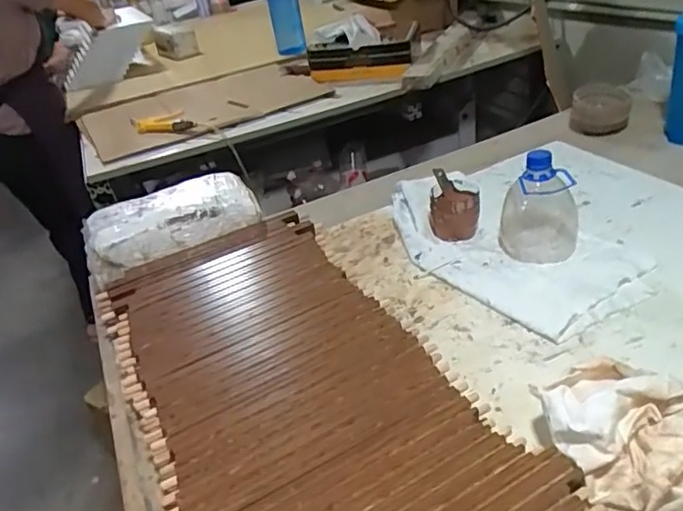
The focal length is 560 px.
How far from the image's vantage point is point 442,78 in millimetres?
1616

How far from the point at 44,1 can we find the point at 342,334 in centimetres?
191.3

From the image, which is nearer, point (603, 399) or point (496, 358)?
point (603, 399)

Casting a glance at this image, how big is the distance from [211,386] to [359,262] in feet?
1.030

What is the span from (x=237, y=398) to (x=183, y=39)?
6.765ft

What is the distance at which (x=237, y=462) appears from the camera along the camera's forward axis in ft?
1.580

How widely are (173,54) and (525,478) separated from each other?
2.367 m

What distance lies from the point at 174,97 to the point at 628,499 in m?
1.895

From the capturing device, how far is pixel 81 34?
2.516m

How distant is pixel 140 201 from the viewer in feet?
2.772

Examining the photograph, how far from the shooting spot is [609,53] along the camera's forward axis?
1.653m

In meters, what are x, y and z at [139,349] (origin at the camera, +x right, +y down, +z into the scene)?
(-0.224, 0.105, 0.624)

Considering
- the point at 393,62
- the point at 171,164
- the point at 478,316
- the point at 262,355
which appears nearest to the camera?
the point at 262,355

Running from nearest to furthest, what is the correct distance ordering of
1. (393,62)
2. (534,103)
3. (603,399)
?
(603,399)
(393,62)
(534,103)

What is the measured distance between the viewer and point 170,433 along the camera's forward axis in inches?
20.68

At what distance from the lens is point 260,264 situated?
74.5cm

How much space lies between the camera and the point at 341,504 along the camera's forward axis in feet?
1.429

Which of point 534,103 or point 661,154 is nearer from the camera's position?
point 661,154

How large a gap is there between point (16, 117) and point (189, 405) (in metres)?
1.662

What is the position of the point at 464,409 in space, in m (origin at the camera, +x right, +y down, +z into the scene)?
(0.109, 0.136, 0.498)

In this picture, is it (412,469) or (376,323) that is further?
(376,323)

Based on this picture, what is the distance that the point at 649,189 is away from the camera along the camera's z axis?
2.828ft

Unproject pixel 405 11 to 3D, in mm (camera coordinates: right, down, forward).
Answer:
(230, -876, 2023)
